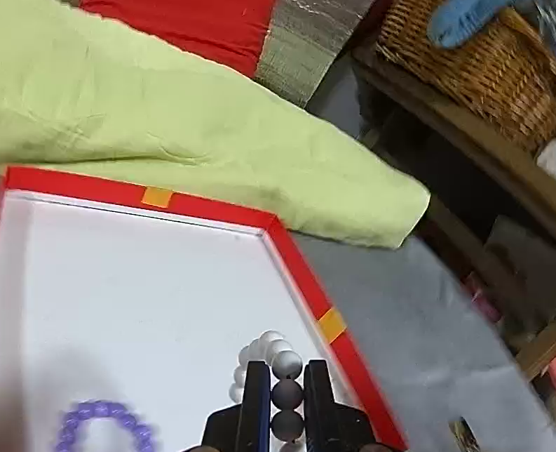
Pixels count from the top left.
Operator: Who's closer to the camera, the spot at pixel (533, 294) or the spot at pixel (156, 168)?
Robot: spot at pixel (156, 168)
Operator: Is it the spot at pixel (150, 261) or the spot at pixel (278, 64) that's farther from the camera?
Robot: spot at pixel (278, 64)
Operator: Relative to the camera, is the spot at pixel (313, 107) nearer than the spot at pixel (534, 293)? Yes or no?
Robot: No
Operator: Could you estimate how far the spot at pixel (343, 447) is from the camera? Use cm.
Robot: 8.0
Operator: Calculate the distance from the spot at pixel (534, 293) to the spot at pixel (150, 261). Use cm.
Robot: 82.6
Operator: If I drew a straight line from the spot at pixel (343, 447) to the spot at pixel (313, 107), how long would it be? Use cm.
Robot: 113.4
